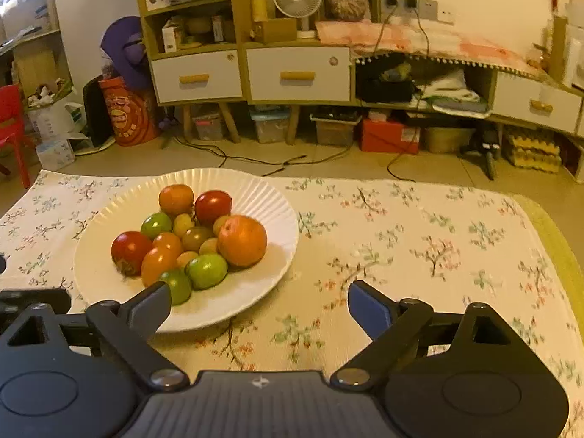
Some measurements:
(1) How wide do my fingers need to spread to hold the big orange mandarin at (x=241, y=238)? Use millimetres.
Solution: Just about 41 mm.
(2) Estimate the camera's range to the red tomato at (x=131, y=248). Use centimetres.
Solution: Approximately 25.9 cm.
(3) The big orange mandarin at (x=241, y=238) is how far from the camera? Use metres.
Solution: Depth: 0.250 m.
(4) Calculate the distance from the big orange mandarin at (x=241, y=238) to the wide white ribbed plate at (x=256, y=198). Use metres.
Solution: Estimated: 0.080 m.
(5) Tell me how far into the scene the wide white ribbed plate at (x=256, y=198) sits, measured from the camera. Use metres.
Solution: Roughly 0.321 m.
